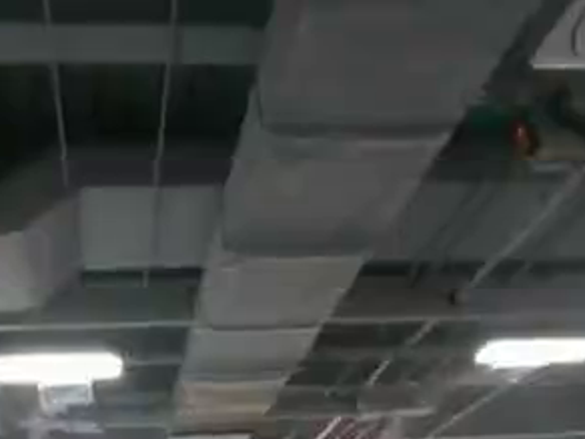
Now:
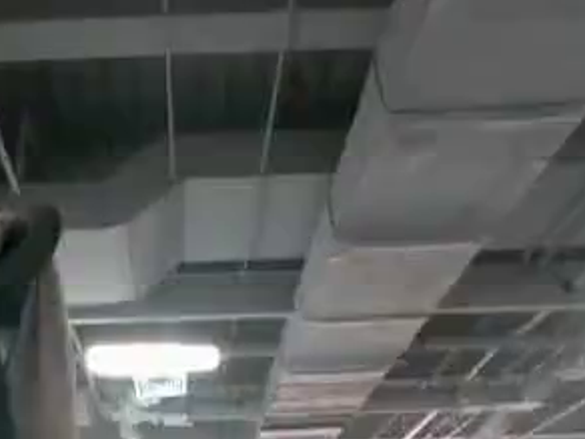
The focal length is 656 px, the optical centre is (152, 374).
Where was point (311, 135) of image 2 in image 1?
[203, 148]
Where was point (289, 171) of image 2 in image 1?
[183, 182]
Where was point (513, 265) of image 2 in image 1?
[401, 278]
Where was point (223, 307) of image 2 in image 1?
[126, 316]
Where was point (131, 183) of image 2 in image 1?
[25, 190]
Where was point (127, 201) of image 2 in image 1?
[21, 208]
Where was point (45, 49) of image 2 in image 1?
out of view
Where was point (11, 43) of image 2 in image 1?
out of view
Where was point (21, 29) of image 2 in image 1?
out of view
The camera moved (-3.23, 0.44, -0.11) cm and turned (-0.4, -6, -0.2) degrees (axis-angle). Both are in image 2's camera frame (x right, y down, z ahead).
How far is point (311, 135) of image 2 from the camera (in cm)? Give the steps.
Match in image 1: (203, 148)
Lens distortion: small
Without the rotation = (203, 148) rotated by (0.4, 6, 0.2) degrees = (274, 140)
Shift in x = 274 − 311 = -37 px
Pixels from centre = 274 − 152 = 122 px
Depth = (focal length × move right − pixels from centre × move ahead) / shift = (656 × (-3.23) − 122 × (-0.11)) / (-37) = (-2118.88 − (-13.42)) / (-37) = -2105.46 / (-37) = 56.9 cm
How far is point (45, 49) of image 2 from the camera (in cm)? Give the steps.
Match in image 1: out of view, so can't triangulate
Estimated depth ≈ 43.9 cm
